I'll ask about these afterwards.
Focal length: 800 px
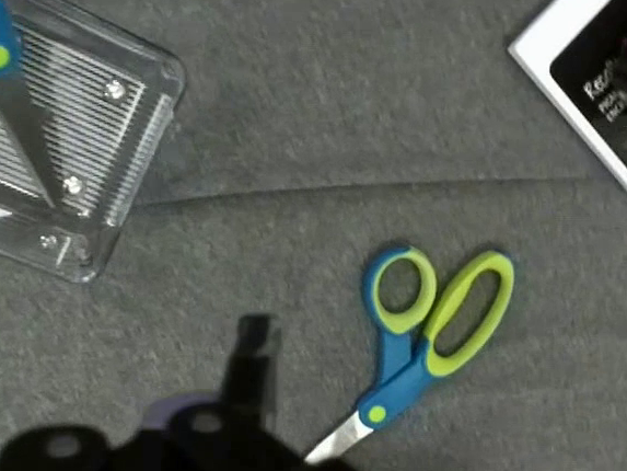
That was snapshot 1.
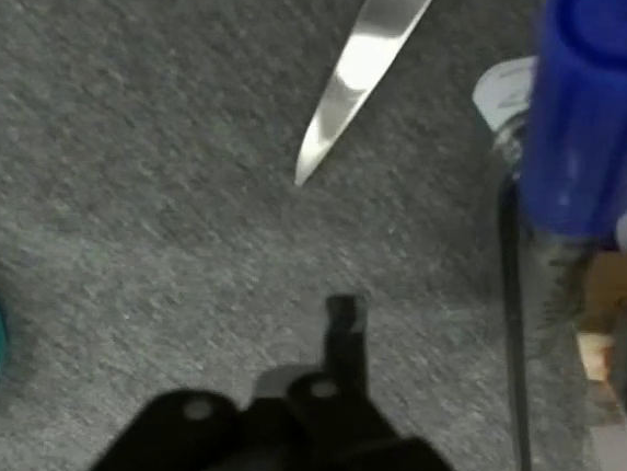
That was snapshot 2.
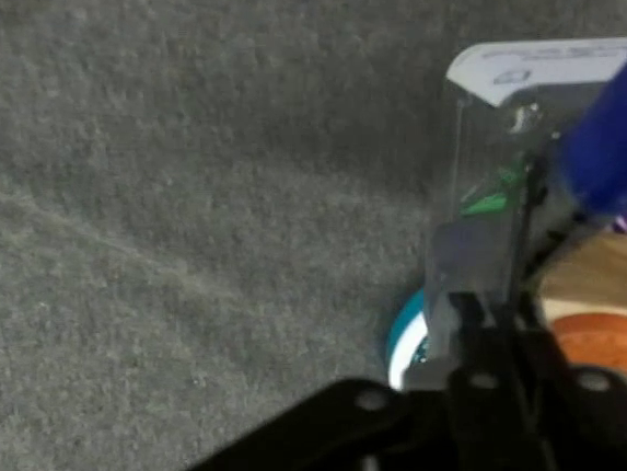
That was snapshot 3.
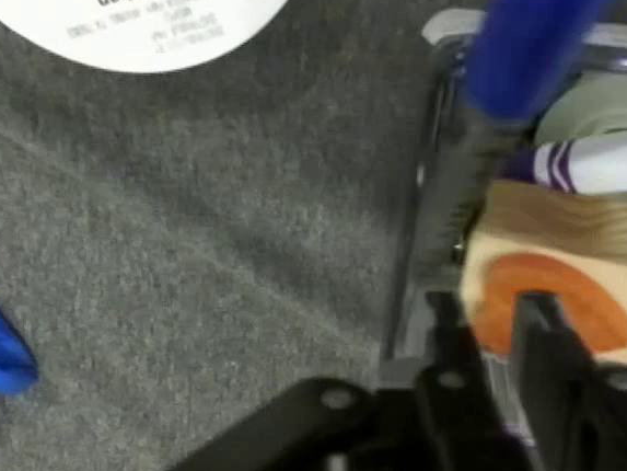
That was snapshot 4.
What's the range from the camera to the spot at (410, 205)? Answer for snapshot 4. 26.1 centimeters
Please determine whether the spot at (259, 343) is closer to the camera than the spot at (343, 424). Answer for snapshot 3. nope
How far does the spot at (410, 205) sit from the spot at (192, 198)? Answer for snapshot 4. 7.1 centimeters
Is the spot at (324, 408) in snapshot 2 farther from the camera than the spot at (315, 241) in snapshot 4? nope
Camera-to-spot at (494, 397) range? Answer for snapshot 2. 26.4 centimeters
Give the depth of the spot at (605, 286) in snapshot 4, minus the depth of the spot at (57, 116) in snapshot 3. -7.3 centimeters
